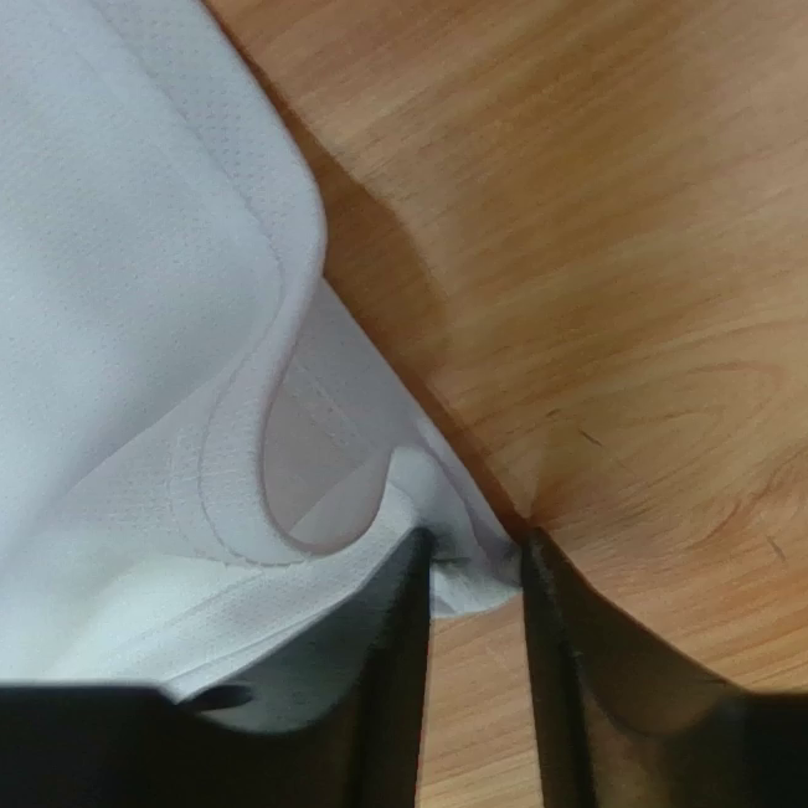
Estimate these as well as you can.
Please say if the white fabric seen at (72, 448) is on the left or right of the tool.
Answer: left
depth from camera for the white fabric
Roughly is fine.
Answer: about 147 millimeters
